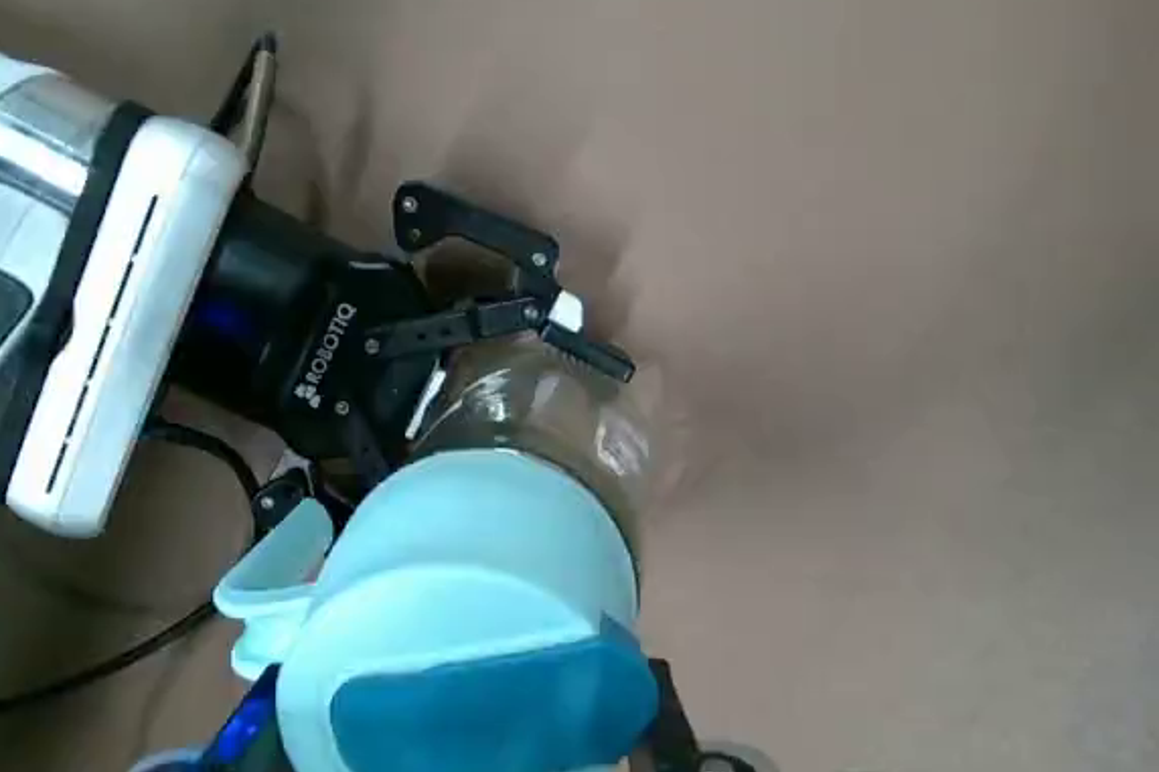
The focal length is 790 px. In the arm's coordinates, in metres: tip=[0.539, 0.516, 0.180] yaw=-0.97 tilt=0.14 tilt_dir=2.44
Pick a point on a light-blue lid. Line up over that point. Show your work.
Light-blue lid: at (462, 671)
Spot straight below the gripper: (470, 685)
Offset right in the image ≈ 0.005 m
Offset up in the image ≈ 0.020 m
Image right, in the arm's axes = (cos(yaw), sin(yaw)) = (cos(-0.97), sin(-0.97)) = (0.565, -0.825)
Image up, in the arm's axes = (-sin(yaw), cos(yaw)) = (0.825, 0.565)
Move = offset right * image right + offset up * image up = 0.005 * (0.565, -0.825) + 0.020 * (0.825, 0.565) = (0.019, 0.007) m
New position = tip + move = (0.539, 0.516) + (0.019, 0.007) = (0.558, 0.523) m
Length of the move = sqrt(0.019^2 + 0.007^2) = 0.02025 m
Lined up before moving (within 0.02 m)? 0.02025 >= 0.02, so no
